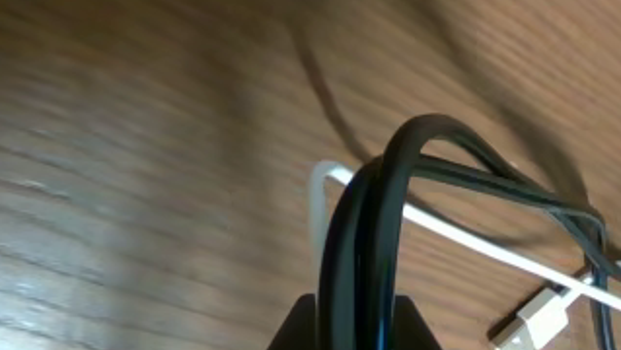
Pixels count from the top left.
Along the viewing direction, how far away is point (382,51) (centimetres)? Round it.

Its depth is about 15cm.

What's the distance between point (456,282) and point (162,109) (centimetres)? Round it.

The distance is about 10cm.

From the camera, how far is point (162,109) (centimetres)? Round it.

Roughly 13cm from the viewpoint.

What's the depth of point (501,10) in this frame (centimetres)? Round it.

Point (501,10) sits about 16cm away.

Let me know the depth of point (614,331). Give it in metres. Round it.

It's about 0.22m away.

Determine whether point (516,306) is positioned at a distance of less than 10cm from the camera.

nope

